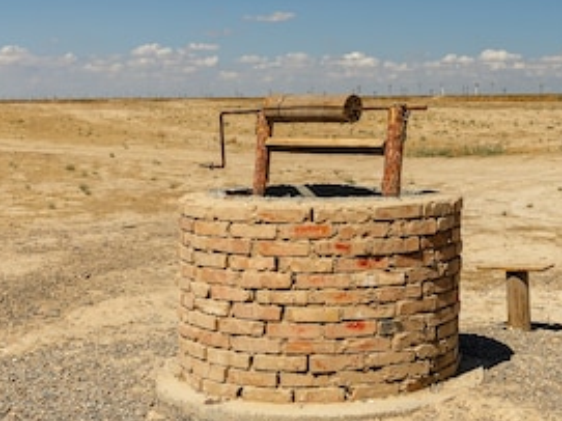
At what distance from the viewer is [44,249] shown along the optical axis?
16.8m

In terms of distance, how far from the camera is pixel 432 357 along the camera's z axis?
7668 millimetres

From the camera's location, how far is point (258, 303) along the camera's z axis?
24.3ft

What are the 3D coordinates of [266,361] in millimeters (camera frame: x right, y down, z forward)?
(-111, 1323, 7448)

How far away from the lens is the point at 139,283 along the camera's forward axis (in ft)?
45.1

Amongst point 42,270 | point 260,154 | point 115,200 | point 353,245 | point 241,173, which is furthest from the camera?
point 241,173

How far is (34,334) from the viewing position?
36.5ft

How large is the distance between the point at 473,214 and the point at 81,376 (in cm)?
1298

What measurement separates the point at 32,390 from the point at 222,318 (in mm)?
2333

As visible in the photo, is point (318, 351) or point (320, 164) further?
point (320, 164)

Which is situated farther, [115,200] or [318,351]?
[115,200]

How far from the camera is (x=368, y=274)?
7276 mm

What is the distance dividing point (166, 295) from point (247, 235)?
18.6 feet

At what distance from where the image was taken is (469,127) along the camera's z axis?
4866 cm

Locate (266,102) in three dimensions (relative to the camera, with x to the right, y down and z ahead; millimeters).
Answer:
(-130, -1092, 8609)

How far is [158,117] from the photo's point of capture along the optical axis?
185 ft

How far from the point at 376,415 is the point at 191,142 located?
36.3 m

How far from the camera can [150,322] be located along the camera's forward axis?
11.3 meters

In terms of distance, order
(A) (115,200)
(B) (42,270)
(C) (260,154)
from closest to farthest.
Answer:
(C) (260,154)
(B) (42,270)
(A) (115,200)

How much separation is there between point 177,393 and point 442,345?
97.6 inches

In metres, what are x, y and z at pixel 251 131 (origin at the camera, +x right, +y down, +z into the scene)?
(-1.54, -4.48, 48.47)

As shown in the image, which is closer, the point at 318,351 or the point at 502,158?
the point at 318,351

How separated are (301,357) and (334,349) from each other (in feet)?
0.97
